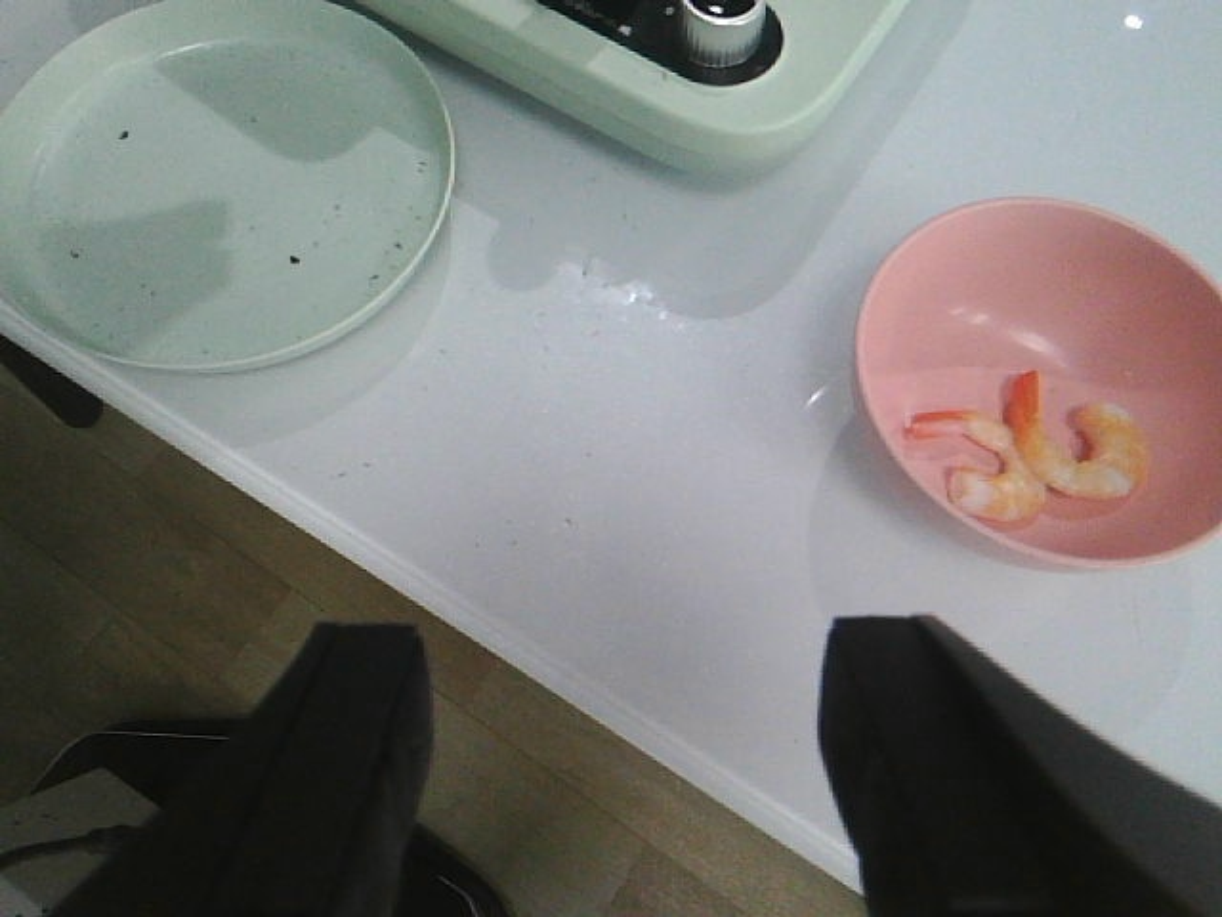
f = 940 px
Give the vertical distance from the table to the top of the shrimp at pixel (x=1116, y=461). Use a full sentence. The top of the shrimp at pixel (x=1116, y=461) is 2.3 centimetres above the table.
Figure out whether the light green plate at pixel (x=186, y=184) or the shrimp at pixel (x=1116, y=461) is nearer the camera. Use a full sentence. Between the shrimp at pixel (x=1116, y=461) and the light green plate at pixel (x=186, y=184), the lens is nearest to the shrimp.
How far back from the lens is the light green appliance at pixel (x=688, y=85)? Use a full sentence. The camera sees the light green appliance at pixel (x=688, y=85) at a depth of 34.8 centimetres.
